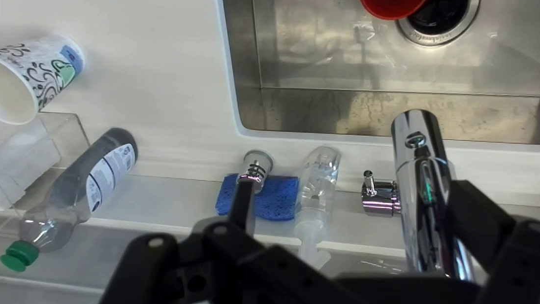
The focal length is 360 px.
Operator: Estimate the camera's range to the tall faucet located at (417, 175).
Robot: 187 mm.
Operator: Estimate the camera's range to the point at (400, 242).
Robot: 468 mm.
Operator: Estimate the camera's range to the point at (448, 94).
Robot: 613 mm.
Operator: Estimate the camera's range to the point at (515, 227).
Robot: 114 mm.
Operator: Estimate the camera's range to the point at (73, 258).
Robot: 515 mm.
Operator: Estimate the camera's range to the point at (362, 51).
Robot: 601 mm.
